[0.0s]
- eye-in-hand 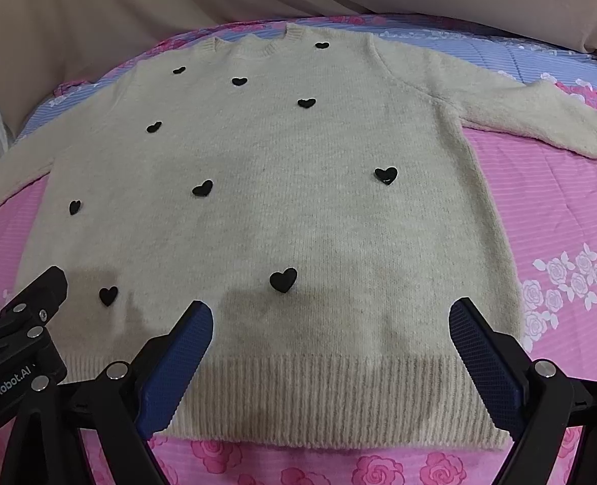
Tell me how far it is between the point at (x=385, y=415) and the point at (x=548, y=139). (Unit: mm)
341 millimeters
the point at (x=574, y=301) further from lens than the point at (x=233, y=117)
no
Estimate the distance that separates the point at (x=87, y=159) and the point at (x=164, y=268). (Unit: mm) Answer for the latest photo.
223 millimeters
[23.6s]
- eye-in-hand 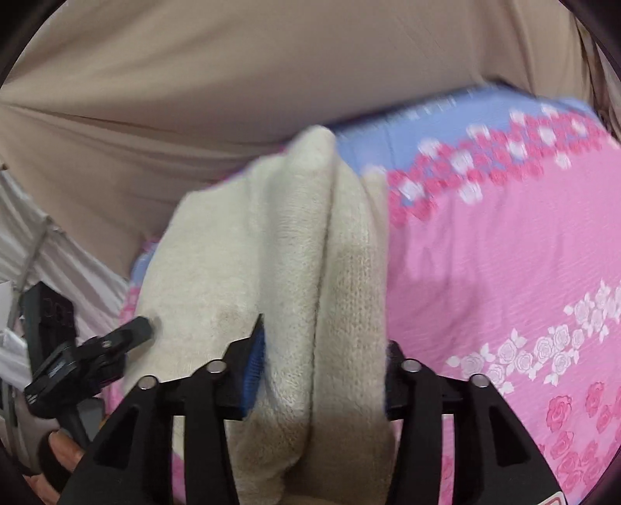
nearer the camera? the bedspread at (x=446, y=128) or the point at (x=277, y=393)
the point at (x=277, y=393)
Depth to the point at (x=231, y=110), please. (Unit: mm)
404 millimeters
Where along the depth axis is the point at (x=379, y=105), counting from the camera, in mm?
387 millimeters
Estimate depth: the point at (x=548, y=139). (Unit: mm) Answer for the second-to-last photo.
263 millimeters
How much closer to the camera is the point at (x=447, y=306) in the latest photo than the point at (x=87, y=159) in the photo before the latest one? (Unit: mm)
114 millimeters
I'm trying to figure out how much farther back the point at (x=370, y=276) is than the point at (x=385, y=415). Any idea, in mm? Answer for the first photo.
48 millimeters
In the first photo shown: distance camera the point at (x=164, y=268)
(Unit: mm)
238 millimeters
